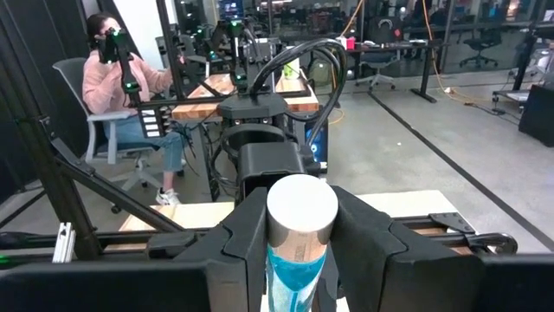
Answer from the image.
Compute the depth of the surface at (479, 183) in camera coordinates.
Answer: 84.2 inches
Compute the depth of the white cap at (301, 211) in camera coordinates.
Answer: 3.6 inches
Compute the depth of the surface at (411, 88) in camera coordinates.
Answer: 176.0 inches
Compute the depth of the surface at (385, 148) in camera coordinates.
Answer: 109.5 inches
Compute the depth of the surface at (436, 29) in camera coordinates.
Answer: 167.9 inches
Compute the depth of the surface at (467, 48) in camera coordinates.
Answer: 175.3 inches
